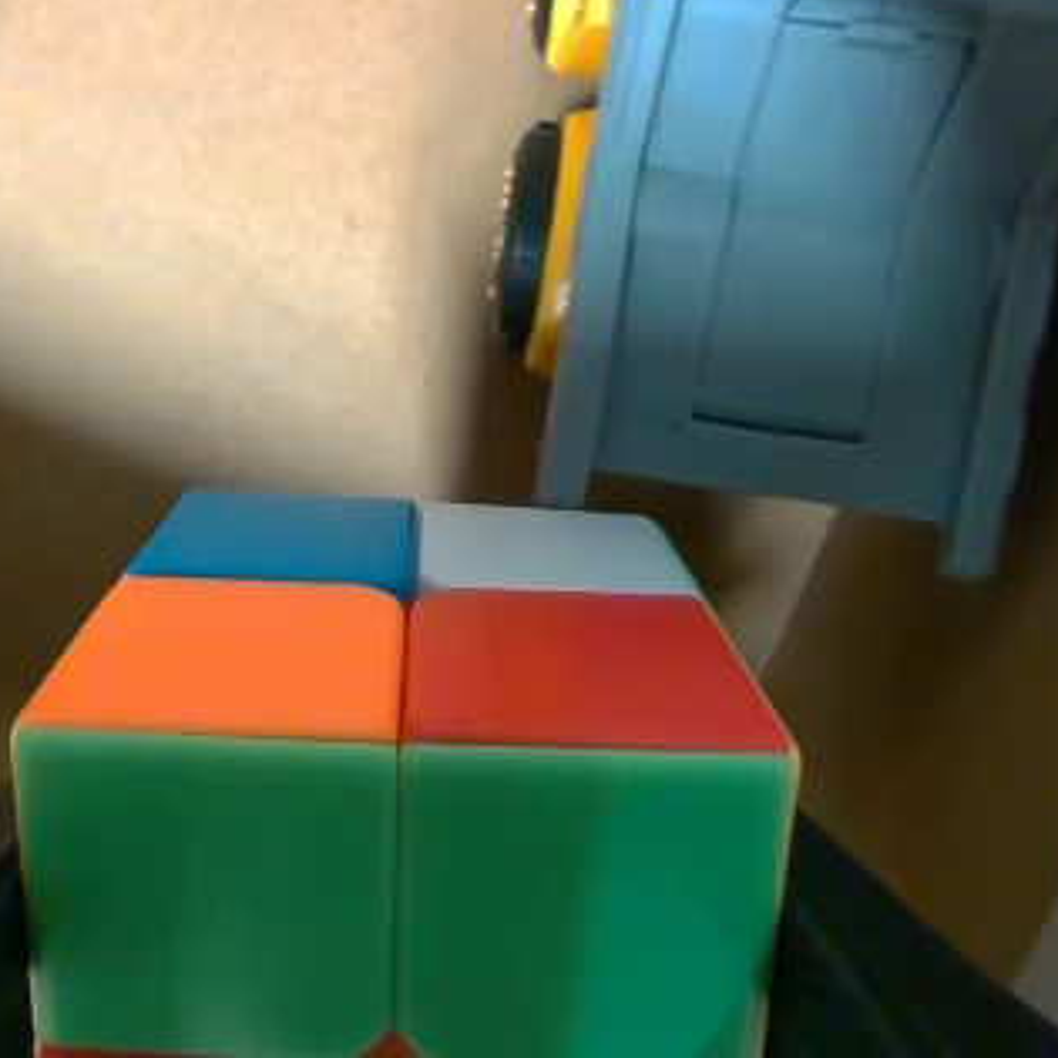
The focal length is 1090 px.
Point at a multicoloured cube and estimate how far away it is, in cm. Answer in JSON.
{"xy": [408, 757], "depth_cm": 6.7}
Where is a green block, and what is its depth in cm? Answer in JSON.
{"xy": [206, 841], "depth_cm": 6.9}
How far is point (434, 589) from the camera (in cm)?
8.8
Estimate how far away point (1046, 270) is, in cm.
10.4
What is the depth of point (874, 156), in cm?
10.2
